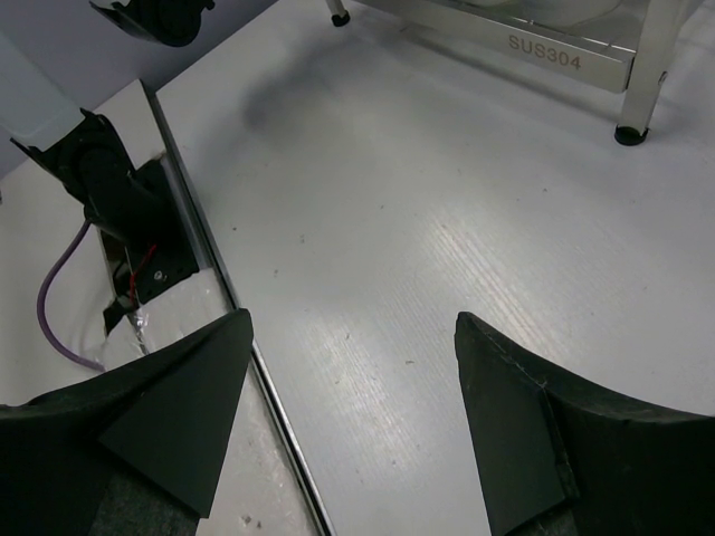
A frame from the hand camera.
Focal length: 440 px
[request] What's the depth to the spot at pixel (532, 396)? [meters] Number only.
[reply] 0.079
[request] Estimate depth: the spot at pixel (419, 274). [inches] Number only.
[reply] 14.6
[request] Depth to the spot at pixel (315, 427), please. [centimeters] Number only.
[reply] 34.6
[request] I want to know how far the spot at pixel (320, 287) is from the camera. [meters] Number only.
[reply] 0.400
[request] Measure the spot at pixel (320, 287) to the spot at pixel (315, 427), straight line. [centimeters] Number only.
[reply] 12.0
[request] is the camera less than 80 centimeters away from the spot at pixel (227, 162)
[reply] Yes
